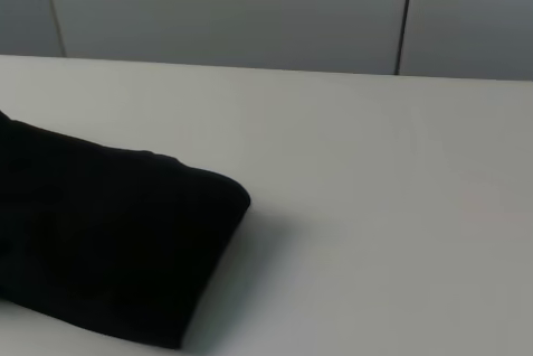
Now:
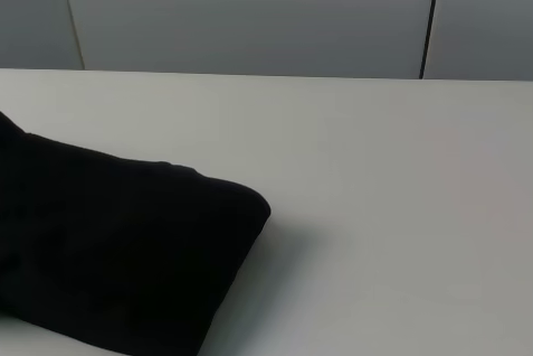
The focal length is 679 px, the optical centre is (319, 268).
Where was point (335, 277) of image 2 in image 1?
[313, 266]
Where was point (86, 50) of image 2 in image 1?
[69, 37]
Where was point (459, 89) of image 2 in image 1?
[434, 85]
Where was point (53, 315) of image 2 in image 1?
[42, 299]
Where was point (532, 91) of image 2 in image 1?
[502, 89]
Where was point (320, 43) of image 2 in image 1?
[300, 36]
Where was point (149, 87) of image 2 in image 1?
[133, 77]
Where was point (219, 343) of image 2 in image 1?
[203, 327]
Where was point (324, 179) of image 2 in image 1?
[303, 172]
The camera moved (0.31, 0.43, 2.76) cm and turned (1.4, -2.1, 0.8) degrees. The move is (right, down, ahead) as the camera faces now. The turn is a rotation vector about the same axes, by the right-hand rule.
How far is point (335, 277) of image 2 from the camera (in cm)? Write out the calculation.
Same point in image 1: (313, 266)
Lens distortion: small
With the camera's turn undone = (313, 266) rotated by (-1.4, 2.1, -0.8) degrees = (338, 283)
Parallax in y = 283 - 277 = 6 px, too small to triangulate
Depth by eye ≈ 49.5 cm
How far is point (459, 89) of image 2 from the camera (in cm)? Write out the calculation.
Same point in image 1: (434, 85)
Lens distortion: small
With the camera's turn undone = (434, 85) rotated by (-1.4, 2.1, -0.8) degrees = (457, 100)
Parallax in y = 100 - 89 = 11 px
Pixels from centre = 100 - 268 = -168 px
Depth = (focal length × move down - pixels from centre × move ahead) / parallax = (679 × 0.43 - (-168) × 2.76) / 11 = (291.97 - (-463.68)) / 11 = 755.65 / 11 = 68.7 cm
